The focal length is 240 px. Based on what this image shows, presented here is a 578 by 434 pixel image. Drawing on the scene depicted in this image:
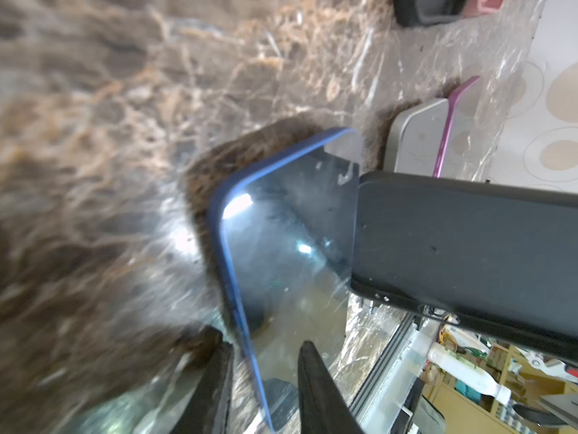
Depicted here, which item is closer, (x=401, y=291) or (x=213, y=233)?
(x=213, y=233)

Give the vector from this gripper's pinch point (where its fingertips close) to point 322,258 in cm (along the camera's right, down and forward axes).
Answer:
(2.5, -3.4, 1.7)

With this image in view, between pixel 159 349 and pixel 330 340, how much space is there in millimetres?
106

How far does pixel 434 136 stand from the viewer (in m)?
0.173

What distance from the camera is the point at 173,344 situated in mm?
75

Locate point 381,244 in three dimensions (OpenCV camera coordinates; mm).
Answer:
(48, 13, 133)

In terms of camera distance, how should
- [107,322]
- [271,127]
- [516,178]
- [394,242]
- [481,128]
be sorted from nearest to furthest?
1. [107,322]
2. [271,127]
3. [394,242]
4. [481,128]
5. [516,178]

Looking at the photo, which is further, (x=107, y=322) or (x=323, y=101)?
(x=323, y=101)

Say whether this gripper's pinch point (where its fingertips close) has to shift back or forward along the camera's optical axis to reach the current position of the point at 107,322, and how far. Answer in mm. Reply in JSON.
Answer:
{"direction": "back", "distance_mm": 36}

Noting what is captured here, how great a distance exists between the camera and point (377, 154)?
0.472 ft

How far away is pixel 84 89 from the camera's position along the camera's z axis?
43 mm

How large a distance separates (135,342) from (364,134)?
0.408 ft

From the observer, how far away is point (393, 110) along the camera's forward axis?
14.3cm

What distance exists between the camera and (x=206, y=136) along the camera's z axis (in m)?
0.064

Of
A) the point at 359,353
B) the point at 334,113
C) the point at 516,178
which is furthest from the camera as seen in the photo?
the point at 516,178

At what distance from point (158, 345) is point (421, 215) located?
114 mm

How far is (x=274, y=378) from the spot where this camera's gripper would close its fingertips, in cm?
2.8

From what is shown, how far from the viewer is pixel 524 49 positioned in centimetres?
40.3

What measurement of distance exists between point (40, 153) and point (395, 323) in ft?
1.176

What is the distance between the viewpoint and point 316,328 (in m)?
0.129

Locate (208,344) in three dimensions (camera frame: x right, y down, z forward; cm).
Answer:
(-3.0, 4.4, 8.7)

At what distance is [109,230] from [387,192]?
0.106 meters

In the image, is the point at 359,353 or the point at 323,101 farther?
the point at 359,353

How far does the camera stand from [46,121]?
0.040 m

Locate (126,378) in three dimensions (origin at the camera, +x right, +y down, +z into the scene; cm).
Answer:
(-4.7, 4.4, 6.6)

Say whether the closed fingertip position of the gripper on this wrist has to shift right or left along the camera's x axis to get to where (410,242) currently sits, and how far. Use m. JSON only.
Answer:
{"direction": "right", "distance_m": 0.069}

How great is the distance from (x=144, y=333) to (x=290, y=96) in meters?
0.083
